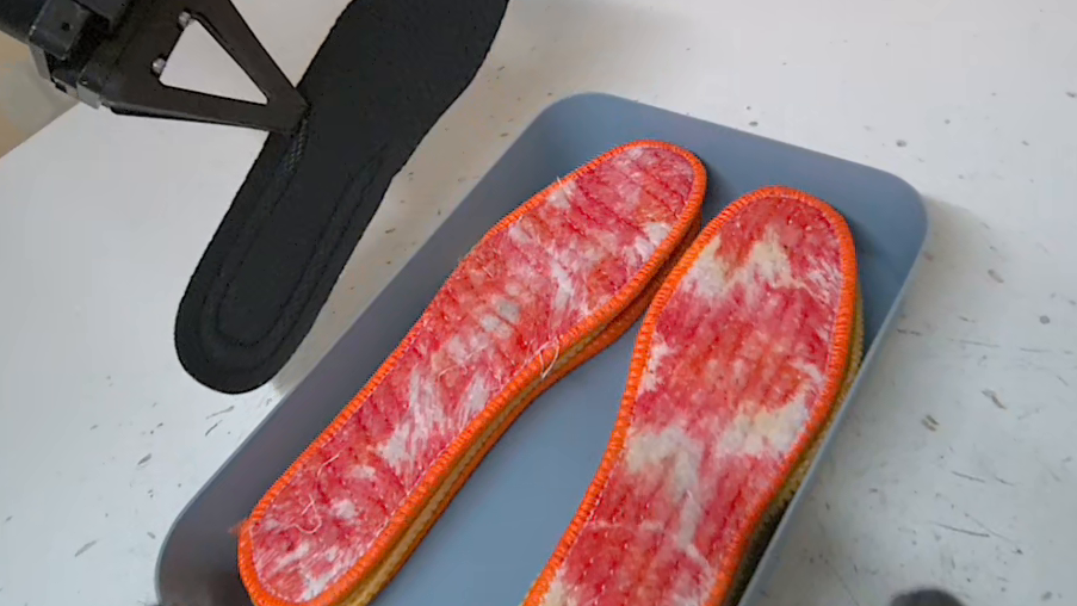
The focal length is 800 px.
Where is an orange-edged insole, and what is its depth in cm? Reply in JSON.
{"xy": [746, 357], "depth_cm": 29.2}
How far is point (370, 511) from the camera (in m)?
0.296
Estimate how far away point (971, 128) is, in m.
0.377
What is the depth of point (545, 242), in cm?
35.7
